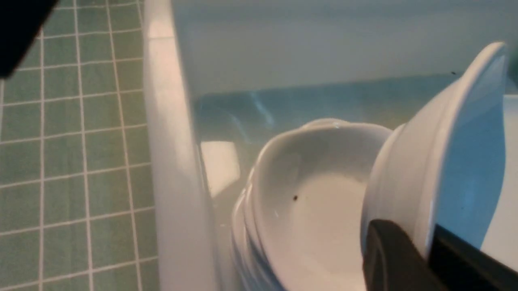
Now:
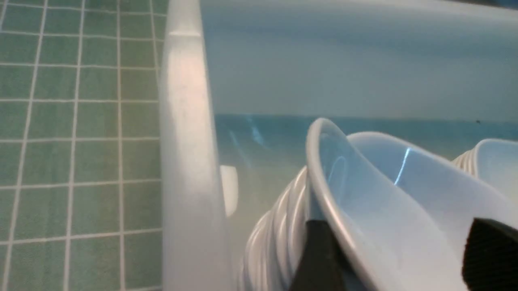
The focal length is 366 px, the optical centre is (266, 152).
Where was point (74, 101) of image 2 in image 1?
[79, 97]
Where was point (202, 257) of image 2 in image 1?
[186, 226]
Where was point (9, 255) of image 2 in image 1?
[41, 237]
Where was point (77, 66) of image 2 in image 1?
[77, 64]
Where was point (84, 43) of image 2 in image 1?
[80, 41]
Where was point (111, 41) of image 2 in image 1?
[104, 36]
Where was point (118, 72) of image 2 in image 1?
[114, 65]
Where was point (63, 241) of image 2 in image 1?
[84, 222]
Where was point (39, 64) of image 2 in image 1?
[44, 66]
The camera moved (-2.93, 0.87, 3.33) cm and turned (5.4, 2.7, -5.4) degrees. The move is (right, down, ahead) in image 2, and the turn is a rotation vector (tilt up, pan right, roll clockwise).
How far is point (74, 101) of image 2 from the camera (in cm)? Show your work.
Same point in image 1: (79, 97)
Lens distortion: small
Without the rotation = (79, 97) rotated by (-5.4, -2.7, 5.4) degrees = (64, 113)
Shift in y = 113 - 101 = 12 px
Pixels from centre = 113 - 152 = -39 px
Depth = (focal length * move down - pixels from centre * move ahead) / shift = (366 * 0.87 - (-39) * 3.33) / 12 = (318.42 - (-129.87)) / 12 = 448.29 / 12 = 37.4 cm
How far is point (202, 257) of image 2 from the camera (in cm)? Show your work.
Same point in image 1: (186, 226)
Lens distortion: small
Without the rotation = (186, 226) rotated by (-5.4, -2.7, 5.4) degrees = (157, 255)
Shift in x = 157 - 202 = -45 px
Pixels from centre = 157 - 266 = -109 px
Depth = (focal length * move right - pixels from centre * move ahead) / shift = (366 * (-2.93) - (-109) * 3.33) / (-45) = (-1072.38 - (-362.97)) / (-45) = -709.41 / (-45) = 15.8 cm
